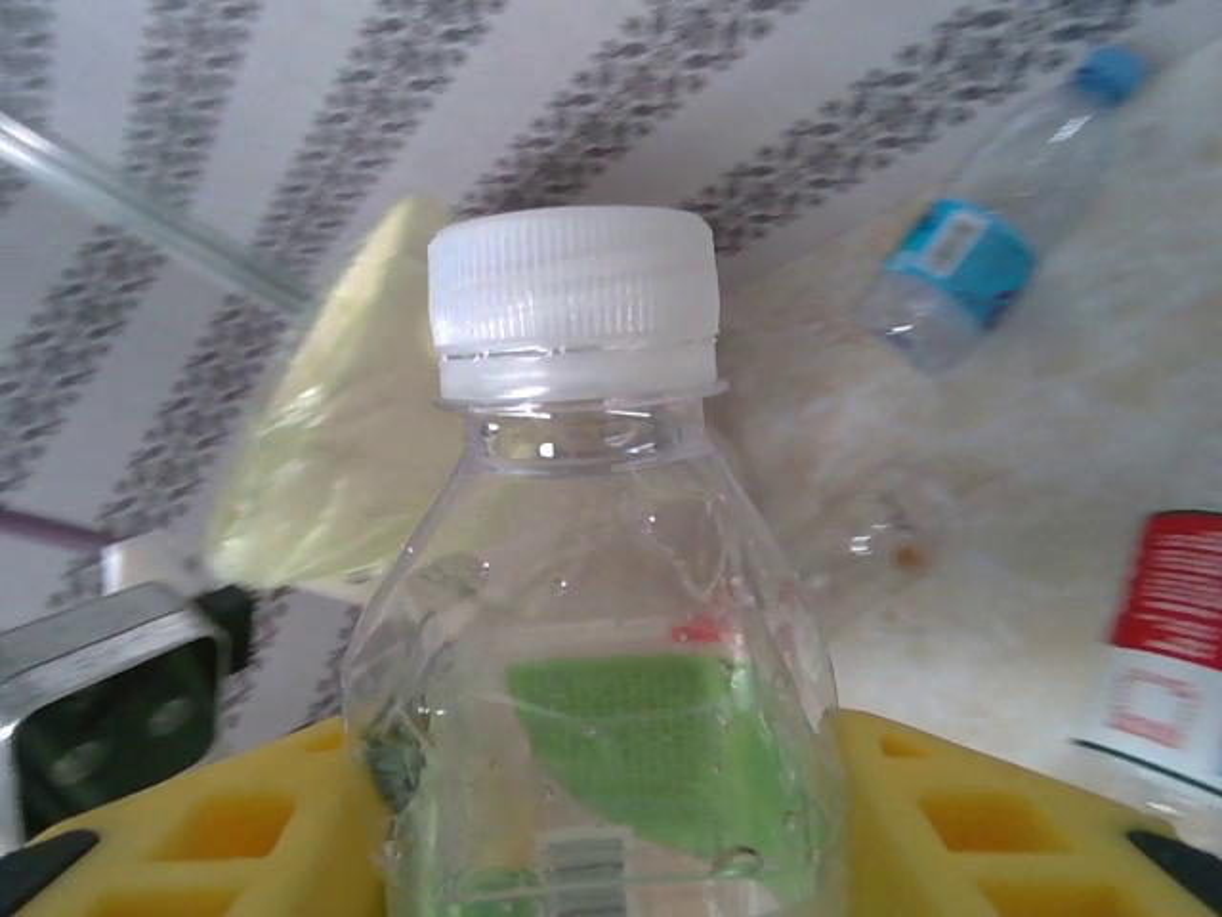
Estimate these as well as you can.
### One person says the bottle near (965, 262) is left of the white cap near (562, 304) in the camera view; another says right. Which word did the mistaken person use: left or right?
left

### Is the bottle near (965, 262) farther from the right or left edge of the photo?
left

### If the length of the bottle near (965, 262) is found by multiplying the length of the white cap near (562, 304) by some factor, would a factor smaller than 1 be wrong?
yes

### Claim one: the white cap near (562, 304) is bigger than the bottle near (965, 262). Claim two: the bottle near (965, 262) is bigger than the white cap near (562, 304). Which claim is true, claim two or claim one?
claim two

